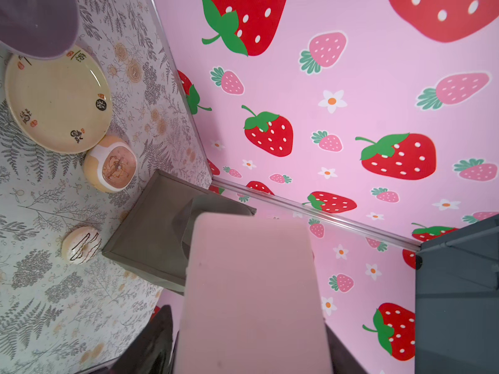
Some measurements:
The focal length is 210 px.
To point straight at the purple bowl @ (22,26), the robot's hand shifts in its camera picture up.
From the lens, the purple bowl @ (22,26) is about 10 inches away.
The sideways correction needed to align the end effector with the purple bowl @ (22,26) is 11 inches to the left.
